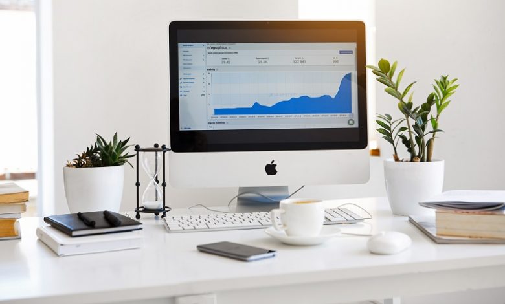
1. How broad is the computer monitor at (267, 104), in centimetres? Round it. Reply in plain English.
Width-wise, the computer monitor at (267, 104) comes in at 48 cm.
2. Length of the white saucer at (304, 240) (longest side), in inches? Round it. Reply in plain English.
Measured end to end, the white saucer at (304, 240) is approximately 6 in.
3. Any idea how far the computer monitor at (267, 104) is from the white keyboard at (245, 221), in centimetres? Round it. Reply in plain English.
Measured point to point, the computer monitor at (267, 104) and the white keyboard at (245, 221) are 37 cm apart.
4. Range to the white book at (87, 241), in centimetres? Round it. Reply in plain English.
From the viewpoint of this photo, the white book at (87, 241) is 154 cm away.
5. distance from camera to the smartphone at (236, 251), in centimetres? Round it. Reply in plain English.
The camera is separated from the smartphone at (236, 251) by 151 cm.
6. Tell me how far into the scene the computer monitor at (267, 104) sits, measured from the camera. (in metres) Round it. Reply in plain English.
Looking through the camera, the computer monitor at (267, 104) is about 2.03 m away.
